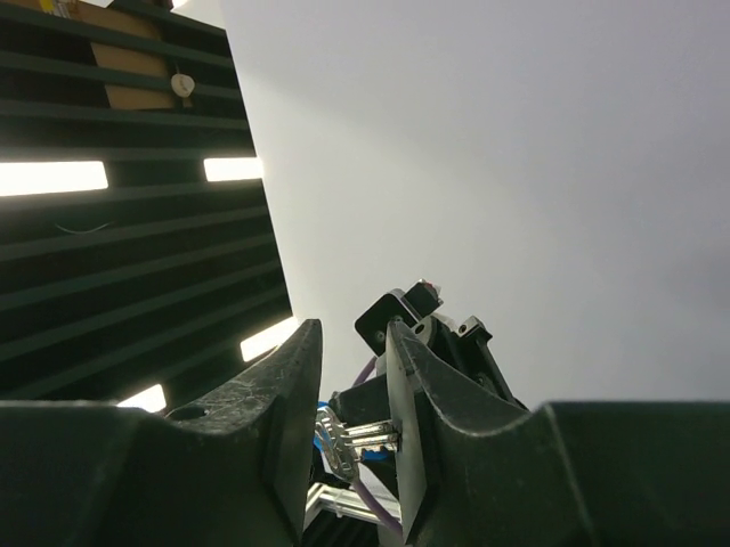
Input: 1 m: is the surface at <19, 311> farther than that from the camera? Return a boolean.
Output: True
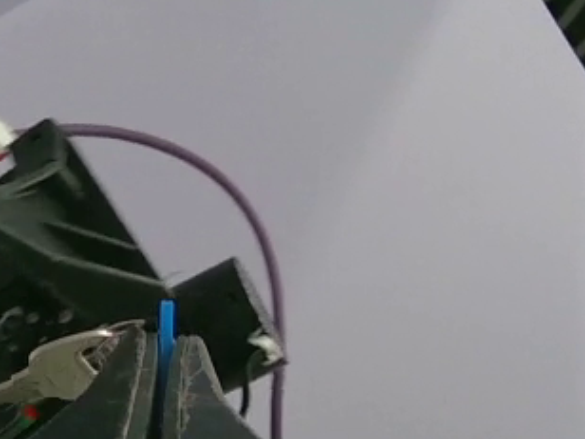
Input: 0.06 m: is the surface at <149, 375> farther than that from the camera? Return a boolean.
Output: True
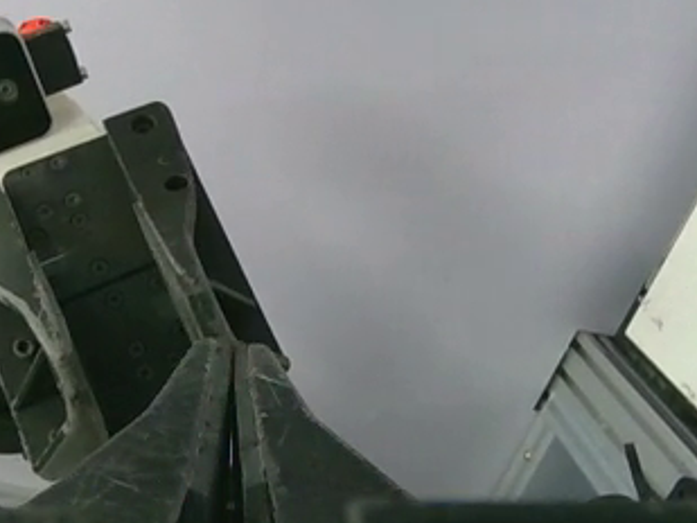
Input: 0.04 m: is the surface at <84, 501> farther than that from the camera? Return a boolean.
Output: True
